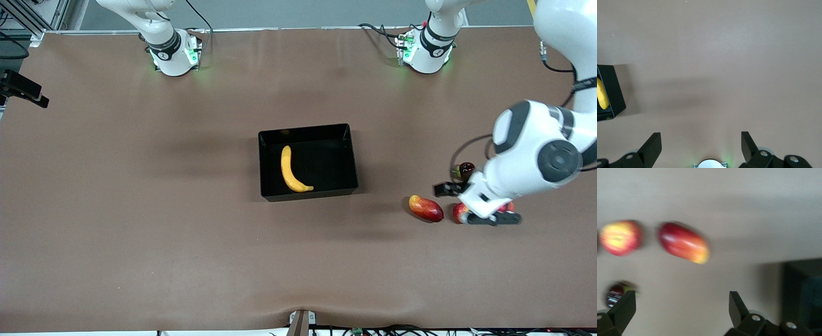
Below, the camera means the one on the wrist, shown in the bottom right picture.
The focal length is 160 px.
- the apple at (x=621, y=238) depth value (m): 0.317
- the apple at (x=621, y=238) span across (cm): 8.9
